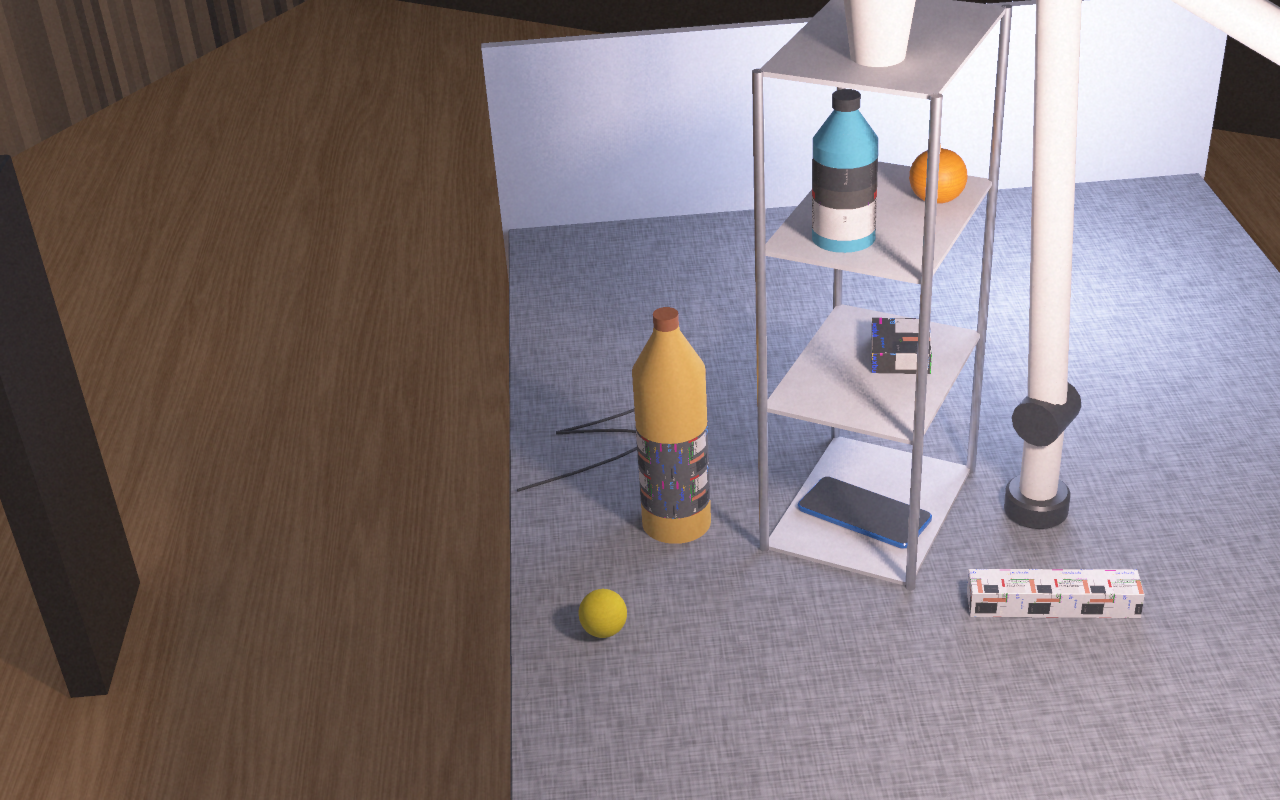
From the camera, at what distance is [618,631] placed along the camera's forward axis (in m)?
1.849

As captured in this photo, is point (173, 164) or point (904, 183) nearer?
point (904, 183)

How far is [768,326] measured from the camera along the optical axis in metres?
2.412

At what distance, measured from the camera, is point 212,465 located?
3.566 metres

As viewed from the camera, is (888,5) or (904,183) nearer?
(888,5)

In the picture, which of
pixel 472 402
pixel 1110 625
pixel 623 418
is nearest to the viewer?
pixel 1110 625

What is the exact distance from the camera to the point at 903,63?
1621 millimetres

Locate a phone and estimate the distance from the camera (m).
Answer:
[861,511], 2.009 m

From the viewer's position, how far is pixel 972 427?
2.045 m

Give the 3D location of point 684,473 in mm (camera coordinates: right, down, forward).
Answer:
(54, 90, 1939)

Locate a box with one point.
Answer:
(1055, 593)

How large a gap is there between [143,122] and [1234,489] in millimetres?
4061

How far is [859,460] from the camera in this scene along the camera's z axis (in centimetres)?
211.1

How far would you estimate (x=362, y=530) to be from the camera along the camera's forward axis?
10.967 ft

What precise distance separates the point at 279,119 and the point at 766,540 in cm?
358.9

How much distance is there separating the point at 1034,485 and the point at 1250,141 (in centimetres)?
306.8

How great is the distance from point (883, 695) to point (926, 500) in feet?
1.150

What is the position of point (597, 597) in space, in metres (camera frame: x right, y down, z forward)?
(-0.049, 0.228, 1.838)

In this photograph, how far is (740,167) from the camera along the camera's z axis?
2.681 m
